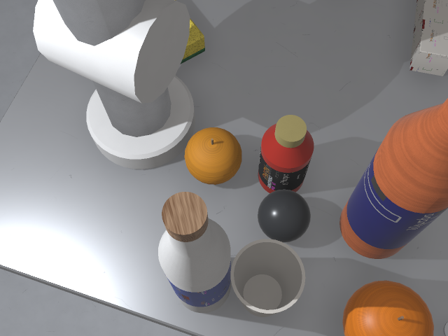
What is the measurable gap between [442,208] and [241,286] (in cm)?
20.9

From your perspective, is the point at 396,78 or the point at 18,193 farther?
the point at 396,78

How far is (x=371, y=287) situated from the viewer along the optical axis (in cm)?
47.9

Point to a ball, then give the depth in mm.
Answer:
(283, 215), 514 mm

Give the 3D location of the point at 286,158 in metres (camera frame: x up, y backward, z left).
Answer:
(0.009, -0.504, -0.063)

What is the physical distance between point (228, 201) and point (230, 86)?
0.157 metres

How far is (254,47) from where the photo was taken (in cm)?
67.1

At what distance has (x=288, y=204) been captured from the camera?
20.40 inches

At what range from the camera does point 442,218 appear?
22.36 inches

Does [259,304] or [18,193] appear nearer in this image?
[259,304]

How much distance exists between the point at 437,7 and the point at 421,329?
1.345ft

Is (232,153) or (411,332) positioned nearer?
(411,332)

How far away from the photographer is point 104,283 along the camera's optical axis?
544mm

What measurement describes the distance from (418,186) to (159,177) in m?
0.310

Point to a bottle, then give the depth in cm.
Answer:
(194, 253), 36.8 cm

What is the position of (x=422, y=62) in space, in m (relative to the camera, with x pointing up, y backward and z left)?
(0.132, -0.632, -0.249)

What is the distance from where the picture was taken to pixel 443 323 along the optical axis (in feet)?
1.710

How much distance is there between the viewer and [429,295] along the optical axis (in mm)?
533

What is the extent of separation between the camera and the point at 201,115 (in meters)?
0.628
